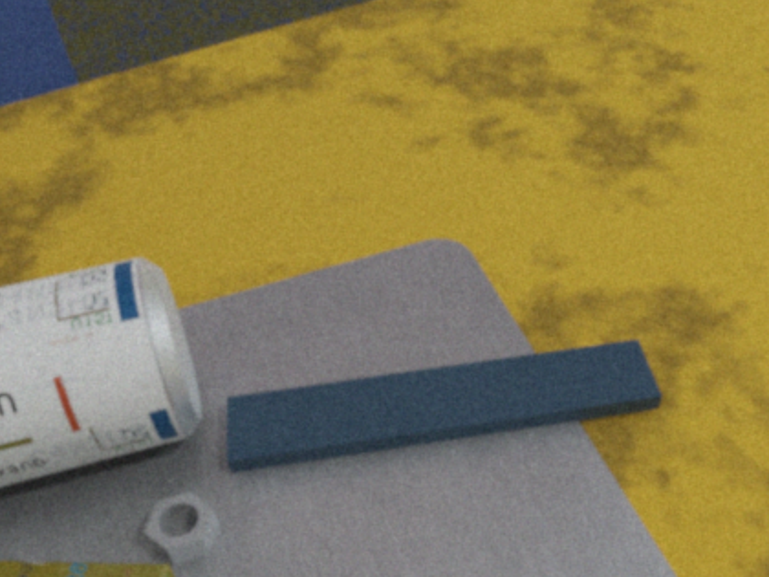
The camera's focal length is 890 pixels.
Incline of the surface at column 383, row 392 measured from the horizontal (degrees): 0°
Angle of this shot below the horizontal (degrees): 44°
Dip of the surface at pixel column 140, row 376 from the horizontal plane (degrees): 58°
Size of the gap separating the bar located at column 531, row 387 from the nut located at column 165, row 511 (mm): 14 millimeters
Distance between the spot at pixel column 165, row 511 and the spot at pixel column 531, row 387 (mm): 111 millimeters
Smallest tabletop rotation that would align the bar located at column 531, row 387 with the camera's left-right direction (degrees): 7°
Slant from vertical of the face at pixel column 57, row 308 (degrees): 83°
